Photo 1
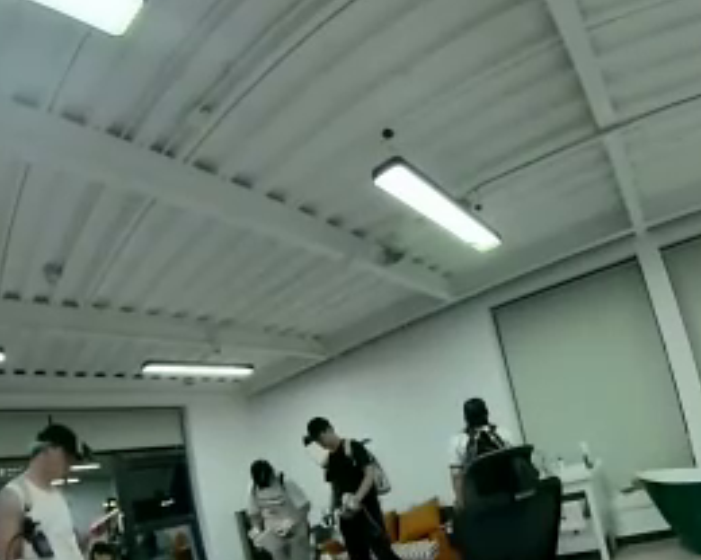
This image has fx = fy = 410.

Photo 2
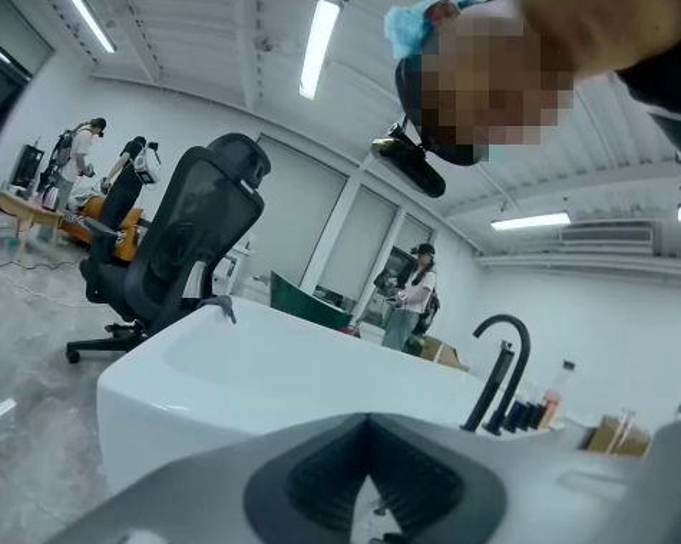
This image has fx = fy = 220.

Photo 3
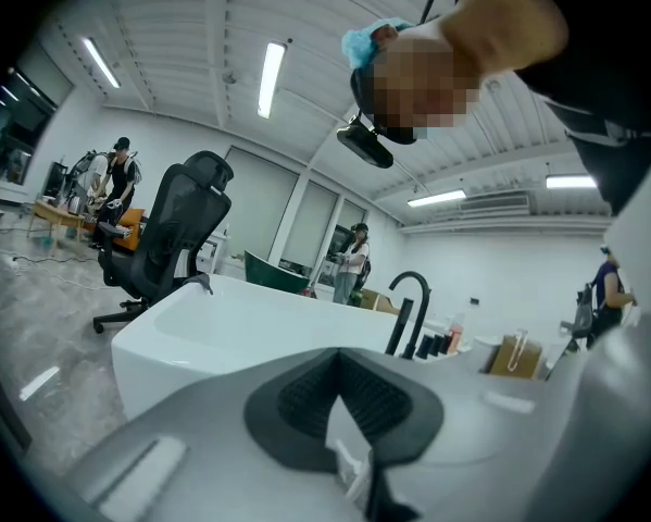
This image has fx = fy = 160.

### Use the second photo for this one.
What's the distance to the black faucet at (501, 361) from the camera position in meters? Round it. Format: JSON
{"result_m": 0.3}

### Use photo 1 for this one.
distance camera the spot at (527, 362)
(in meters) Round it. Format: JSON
{"result_m": 3.6}

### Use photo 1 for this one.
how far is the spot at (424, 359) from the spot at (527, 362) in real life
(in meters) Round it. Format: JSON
{"result_m": 1.1}

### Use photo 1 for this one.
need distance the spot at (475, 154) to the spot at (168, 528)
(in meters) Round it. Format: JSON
{"result_m": 5.4}

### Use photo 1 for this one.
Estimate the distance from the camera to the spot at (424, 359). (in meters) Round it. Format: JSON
{"result_m": 4.2}

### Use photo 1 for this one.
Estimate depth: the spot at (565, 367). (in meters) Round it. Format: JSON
{"result_m": 3.3}

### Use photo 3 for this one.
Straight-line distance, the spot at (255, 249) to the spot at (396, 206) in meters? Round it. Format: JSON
{"result_m": 3.4}

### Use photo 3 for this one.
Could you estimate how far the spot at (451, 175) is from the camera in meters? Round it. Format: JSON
{"result_m": 2.0}

